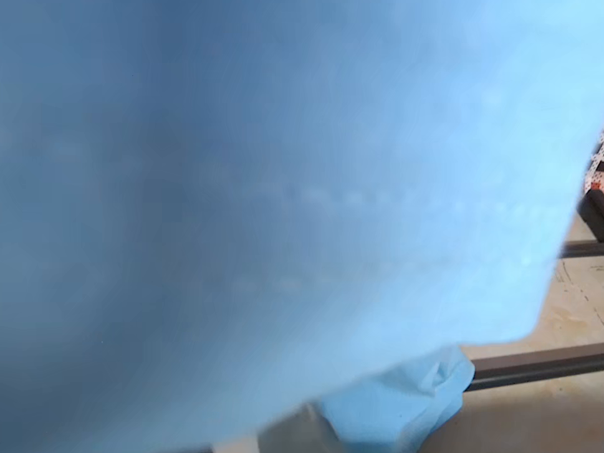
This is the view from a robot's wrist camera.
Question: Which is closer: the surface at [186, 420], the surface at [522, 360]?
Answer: Measured from the camera, the closer of the surface at [186, 420] and the surface at [522, 360] is the surface at [186, 420].

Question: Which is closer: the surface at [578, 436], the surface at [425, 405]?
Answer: Measured from the camera, the closer of the surface at [578, 436] and the surface at [425, 405] is the surface at [425, 405].

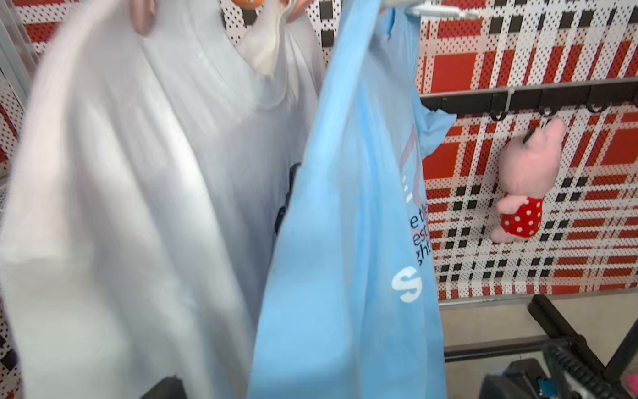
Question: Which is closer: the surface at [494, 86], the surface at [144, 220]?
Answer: Measured from the camera, the closer of the surface at [494, 86] and the surface at [144, 220] is the surface at [144, 220].

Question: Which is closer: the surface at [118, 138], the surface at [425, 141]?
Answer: Measured from the camera, the closer of the surface at [118, 138] and the surface at [425, 141] is the surface at [118, 138].

